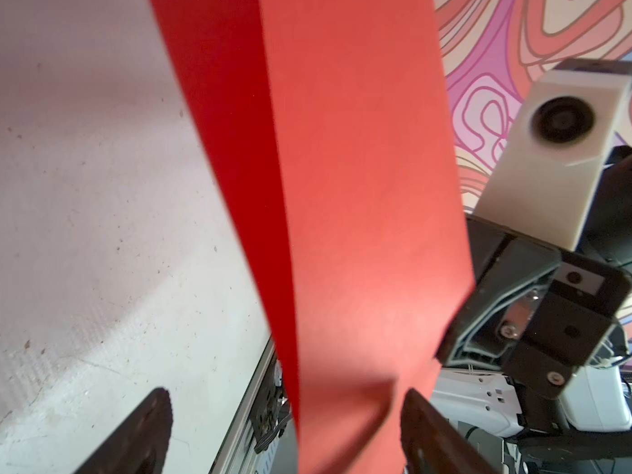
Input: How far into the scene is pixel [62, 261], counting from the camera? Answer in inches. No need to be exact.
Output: Looks like 6 inches.
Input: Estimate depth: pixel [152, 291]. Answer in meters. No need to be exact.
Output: Estimated at 0.23 meters.
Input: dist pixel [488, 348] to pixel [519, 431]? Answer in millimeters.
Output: Around 376 millimeters, point to point.
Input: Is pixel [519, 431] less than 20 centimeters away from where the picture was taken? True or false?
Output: false
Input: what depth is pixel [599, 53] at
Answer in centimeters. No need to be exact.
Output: Roughly 53 centimeters.
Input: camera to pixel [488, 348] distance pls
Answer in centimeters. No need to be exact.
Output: Roughly 17 centimeters.
